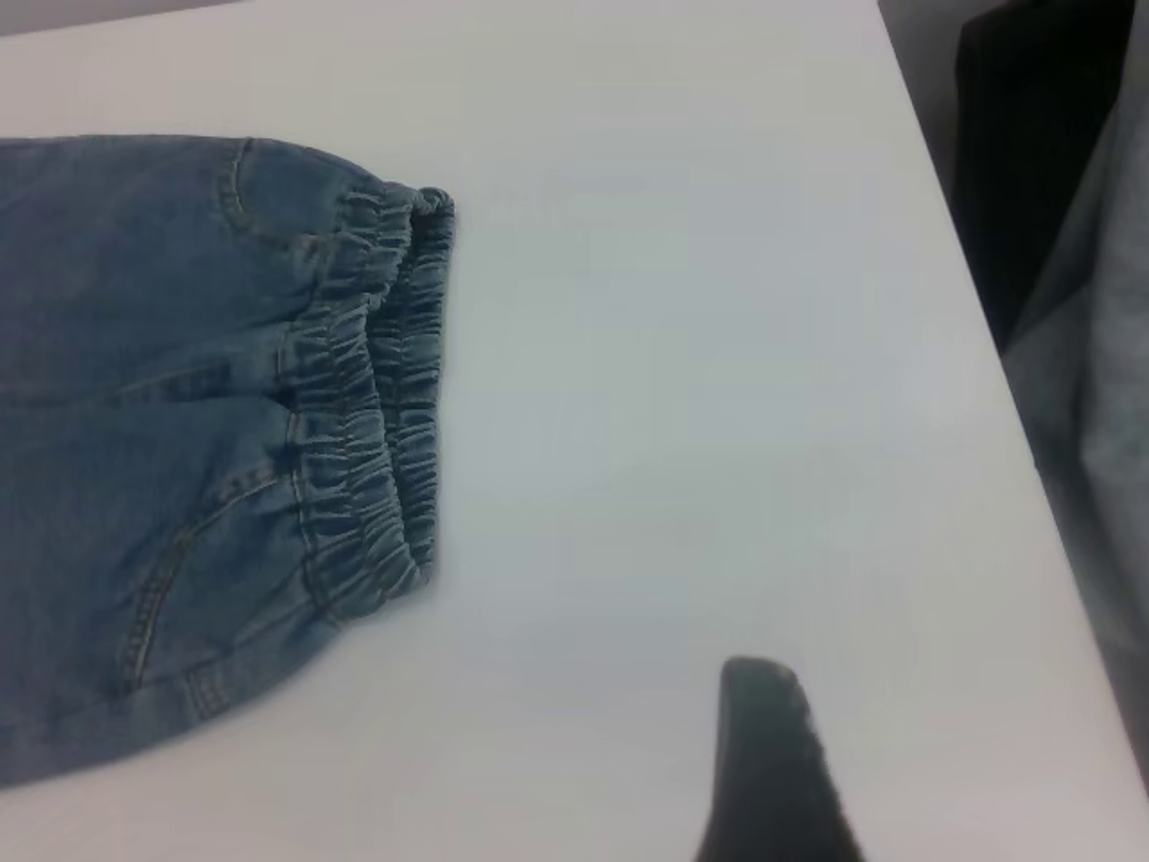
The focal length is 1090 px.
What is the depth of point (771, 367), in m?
0.499
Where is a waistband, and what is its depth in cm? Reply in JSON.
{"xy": [370, 413], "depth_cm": 49.6}
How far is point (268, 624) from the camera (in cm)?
44.9
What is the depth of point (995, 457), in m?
0.463
